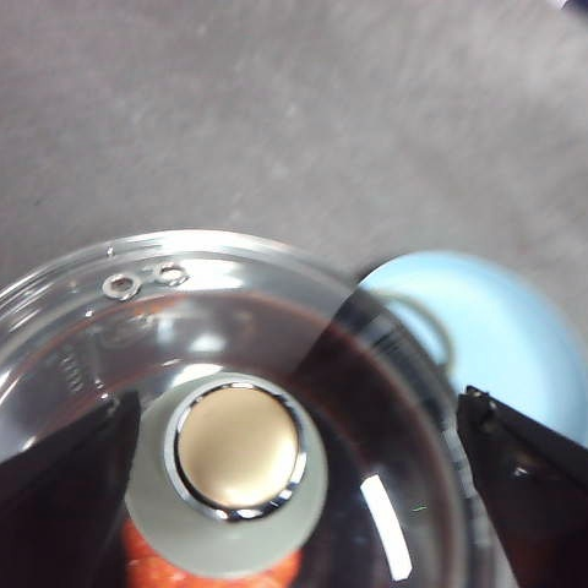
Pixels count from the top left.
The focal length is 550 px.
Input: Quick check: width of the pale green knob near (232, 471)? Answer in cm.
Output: 4.0 centimetres
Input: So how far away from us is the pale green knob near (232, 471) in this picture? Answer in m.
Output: 0.175 metres
